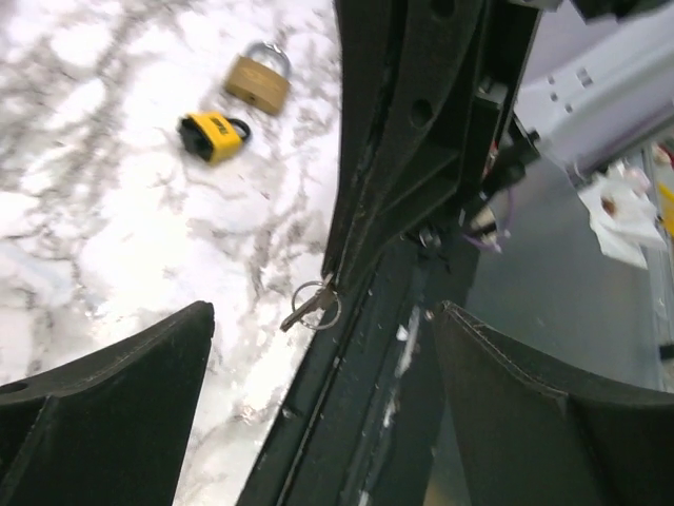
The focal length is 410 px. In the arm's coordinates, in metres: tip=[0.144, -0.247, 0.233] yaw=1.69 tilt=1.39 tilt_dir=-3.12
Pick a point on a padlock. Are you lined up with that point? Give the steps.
Padlock: pixel (258, 79)
Where the gripper would land if lowered straight down: (201, 399)
Error right in the image ≈ 0.006 m
Error up in the image ≈ 0.338 m
Image right, in the arm's axes = (cos(yaw), sin(yaw)) = (cos(1.69), sin(1.69)) = (-0.119, 0.993)
Image up, in the arm's axes = (-sin(yaw), cos(yaw)) = (-0.993, -0.119)
Move = error right × image right + error up × image up = 0.006 × (-0.119, 0.993) + 0.338 × (-0.993, -0.119) = (-0.336, -0.034) m
Target = tip + move = (0.144, -0.247) + (-0.336, -0.034) = (-0.192, -0.281) m
Distance to move = √((-0.336)² + (-0.034)²) = 0.338 m
Lined up (within 0.02 m)? 0.338 ≥ 0.02, so no
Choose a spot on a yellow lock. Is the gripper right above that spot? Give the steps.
Yellow lock: pixel (214, 135)
Where the gripper would land if lowered straight down: (201, 399)
Error right in the image ≈ -0.030 m, after correcting for the viewing angle (in raw pixels, the point is right of the landing spot)
Error up in the image ≈ 0.230 m
Image right, in the arm's axes = (cos(yaw), sin(yaw)) = (cos(1.69), sin(1.69)) = (-0.119, 0.993)
Image up, in the arm's axes = (-sin(yaw), cos(yaw)) = (-0.993, -0.119)
Move = error right × image right + error up × image up = -0.030 × (-0.119, 0.993) + 0.230 × (-0.993, -0.119) = (-0.225, -0.057) m
Target = tip + move = (0.144, -0.247) + (-0.225, -0.057) = (-0.081, -0.304) m
Distance to move = √((-0.225)² + (-0.057)²) = 0.232 m
Lined up (within 0.02 m)? 0.232 ≥ 0.02, so no
